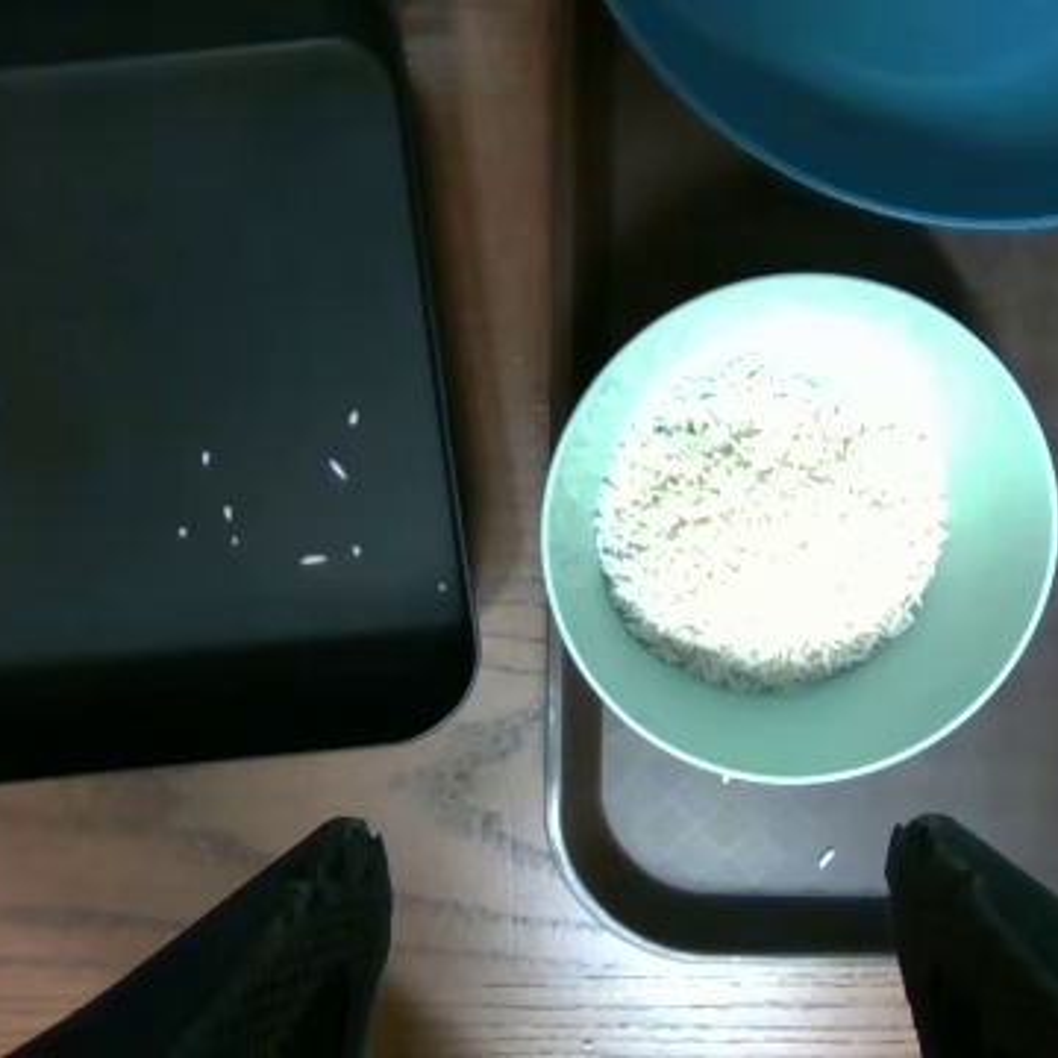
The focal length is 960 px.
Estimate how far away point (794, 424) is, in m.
0.25
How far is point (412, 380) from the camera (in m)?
0.26
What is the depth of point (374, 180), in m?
0.25
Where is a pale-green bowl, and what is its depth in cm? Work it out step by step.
Position in the image: (821, 733)
Opposite edges: (685, 756), (914, 298)
Apparent size = sqrt((914 - 685)**2 + (756 - 298)**2) = 512 px
True size ~ 12.0 cm
Depth = focal length * true size / apparent size = 960 * 12.0 / 512 = 22.5 cm
